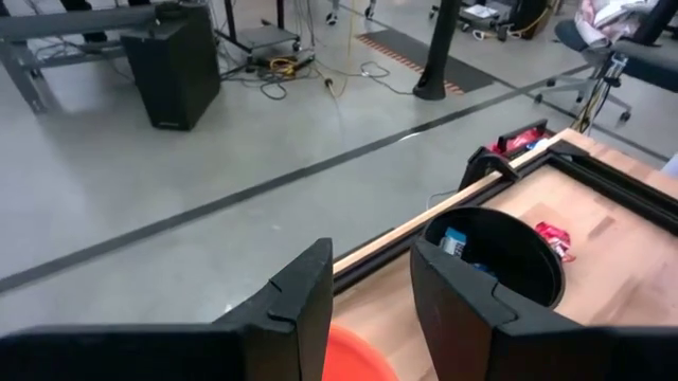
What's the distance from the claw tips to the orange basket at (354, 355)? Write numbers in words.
Eighteen centimetres
